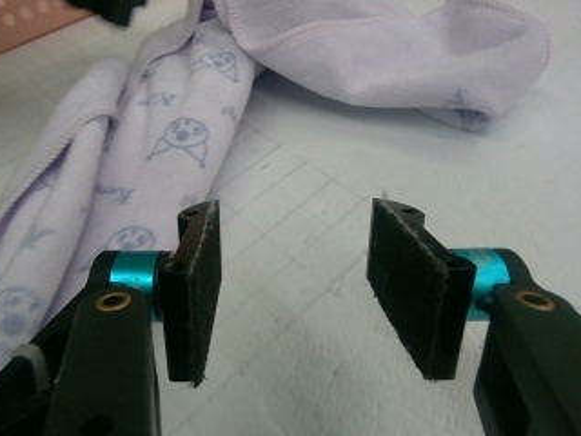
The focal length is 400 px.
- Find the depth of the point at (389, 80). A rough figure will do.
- 22 cm
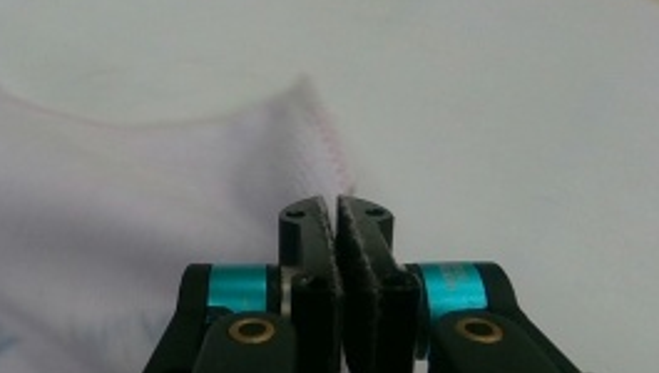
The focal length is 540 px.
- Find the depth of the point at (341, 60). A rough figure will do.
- 18 cm
